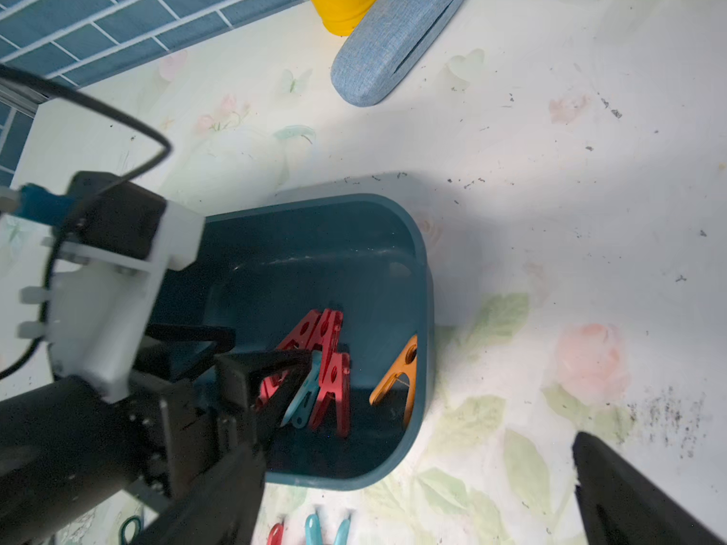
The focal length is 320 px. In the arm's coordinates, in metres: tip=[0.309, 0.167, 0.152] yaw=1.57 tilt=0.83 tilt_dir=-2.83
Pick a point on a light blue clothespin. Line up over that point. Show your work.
Light blue clothespin: pixel (295, 418)
Going straight down, the gripper lands at: (475, 412)
Offset right in the picture: about -0.142 m
Offset up in the picture: about -0.009 m
Picture right, in the arm's axes = (cos(yaw), sin(yaw)) = (cos(1.57), sin(1.57)) = (0.001, 1.000)
Picture up, in the arm's axes = (-sin(yaw), cos(yaw)) = (-1.000, 0.001)
Move = offset right * picture right + offset up * picture up = -0.142 * (0.001, 1.000) + (-0.009) * (-1.000, 0.001) = (0.009, -0.142) m
Target = tip + move = (0.309, 0.167) + (0.009, -0.142) = (0.318, 0.025) m
Distance to move = sqrt(0.009^2 + (-0.142)^2) = 0.142 m
Lined up before the move (within 0.02 m)? 0.142 >= 0.02, so no
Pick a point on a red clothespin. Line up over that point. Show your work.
Red clothespin: pixel (336, 386)
Going straight down, the gripper lands at: (475, 412)
Offset right in the picture: about -0.101 m
Offset up in the picture: about 0.015 m
Picture right, in the arm's axes = (cos(yaw), sin(yaw)) = (cos(1.57), sin(1.57)) = (0.001, 1.000)
Picture up, in the arm's axes = (-sin(yaw), cos(yaw)) = (-1.000, 0.001)
Move = offset right * picture right + offset up * picture up = -0.101 * (0.001, 1.000) + 0.015 * (-1.000, 0.001) = (-0.015, -0.101) m
Target = tip + move = (0.309, 0.167) + (-0.015, -0.101) = (0.294, 0.066) m
Distance to move = sqrt((-0.015)^2 + (-0.101)^2) = 0.102 m
Lined up before the move (within 0.02 m)? 0.102 >= 0.02, so no
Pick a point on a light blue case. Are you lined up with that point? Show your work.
Light blue case: pixel (412, 11)
Going straight down, the gripper lands at: (475, 412)
Offset right in the picture: about -0.032 m
Offset up in the picture: about 0.314 m
Picture right, in the arm's axes = (cos(yaw), sin(yaw)) = (cos(1.57), sin(1.57)) = (0.001, 1.000)
Picture up, in the arm's axes = (-sin(yaw), cos(yaw)) = (-1.000, 0.001)
Move = offset right * picture right + offset up * picture up = -0.032 * (0.001, 1.000) + 0.314 * (-1.000, 0.001) = (-0.314, -0.032) m
Target = tip + move = (0.309, 0.167) + (-0.314, -0.032) = (-0.005, 0.135) m
Distance to move = sqrt((-0.314)^2 + (-0.032)^2) = 0.316 m
Lined up (within 0.02 m)? 0.316 >= 0.02, so no
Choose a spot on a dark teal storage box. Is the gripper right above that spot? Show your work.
Dark teal storage box: pixel (336, 252)
Going straight down, the gripper lands at: (475, 412)
Offset right in the picture: about -0.115 m
Offset up in the picture: about 0.119 m
Picture right, in the arm's axes = (cos(yaw), sin(yaw)) = (cos(1.57), sin(1.57)) = (0.001, 1.000)
Picture up, in the arm's axes = (-sin(yaw), cos(yaw)) = (-1.000, 0.001)
Move = offset right * picture right + offset up * picture up = -0.115 * (0.001, 1.000) + 0.119 * (-1.000, 0.001) = (-0.119, -0.115) m
Target = tip + move = (0.309, 0.167) + (-0.119, -0.115) = (0.190, 0.052) m
Distance to move = sqrt((-0.119)^2 + (-0.115)^2) = 0.165 m
Lined up (within 0.02 m)? 0.165 >= 0.02, so no
